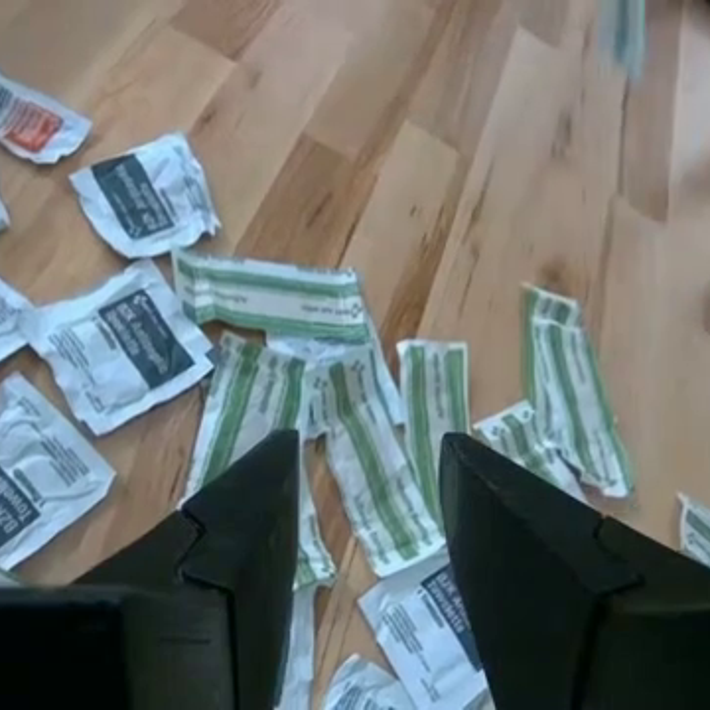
**If you index the photo as a matrix with rows counted from the top, does the striped strip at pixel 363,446 sit in an earlier row than the small white sachet at pixel 144,198?
(A) yes
(B) no**
(B)

**In a left-right mirrored copy of the photo, which side of the striped strip is the small white sachet at pixel 144,198 on, right or left?
(A) left
(B) right**
(B)

**Without any mirroring error, which side of the gripper does the blue-marked alcohol pad sachet at pixel 0,476 show up on in the camera image, right or left?
(A) right
(B) left**
(B)

**Nudging the small white sachet at pixel 144,198 so it sits nearer the image's vertical centre line means moving it which way, left or right?
(A) left
(B) right**
(B)

**Making a two-panel strip of the striped strip and the blue-marked alcohol pad sachet at pixel 0,476 arranged as they are in the photo, which panel goes on the left, the blue-marked alcohol pad sachet at pixel 0,476 or the striped strip?
(A) the blue-marked alcohol pad sachet
(B) the striped strip**
(A)

